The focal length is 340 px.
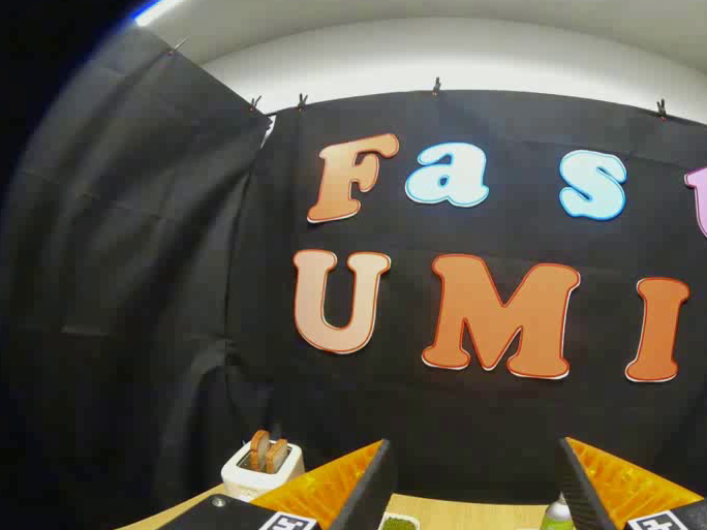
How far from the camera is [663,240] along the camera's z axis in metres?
0.57

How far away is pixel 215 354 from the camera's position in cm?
99.3

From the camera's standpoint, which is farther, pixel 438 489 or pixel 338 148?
pixel 338 148

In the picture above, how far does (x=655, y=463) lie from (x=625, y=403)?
0.808ft

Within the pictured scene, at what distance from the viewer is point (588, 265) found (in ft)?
2.13

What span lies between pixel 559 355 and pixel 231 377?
3.204 ft

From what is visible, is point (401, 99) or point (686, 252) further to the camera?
point (401, 99)

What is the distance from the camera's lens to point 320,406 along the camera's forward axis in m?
0.88

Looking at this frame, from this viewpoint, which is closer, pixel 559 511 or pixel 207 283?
pixel 559 511

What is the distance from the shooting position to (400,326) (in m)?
0.82

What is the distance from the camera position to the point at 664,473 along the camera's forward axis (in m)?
0.42

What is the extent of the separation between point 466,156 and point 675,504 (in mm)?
940

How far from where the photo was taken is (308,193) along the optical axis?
103.7 cm

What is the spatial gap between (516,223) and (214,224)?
3.015ft

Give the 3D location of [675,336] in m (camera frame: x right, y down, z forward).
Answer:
(0.740, 0.179, 0.510)

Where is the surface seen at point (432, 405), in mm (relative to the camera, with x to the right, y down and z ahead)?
(173, 391, 742)

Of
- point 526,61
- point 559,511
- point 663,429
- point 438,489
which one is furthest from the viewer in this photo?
point 526,61

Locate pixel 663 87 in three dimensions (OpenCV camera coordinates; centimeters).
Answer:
(94.8, -80.8, 65.5)

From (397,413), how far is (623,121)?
1.15m

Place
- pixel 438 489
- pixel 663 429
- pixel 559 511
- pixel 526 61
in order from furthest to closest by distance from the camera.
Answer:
pixel 526 61 > pixel 438 489 > pixel 663 429 > pixel 559 511

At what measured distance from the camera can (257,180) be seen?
1156 mm

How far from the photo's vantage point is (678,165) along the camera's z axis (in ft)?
1.91

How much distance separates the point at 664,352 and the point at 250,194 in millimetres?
1362
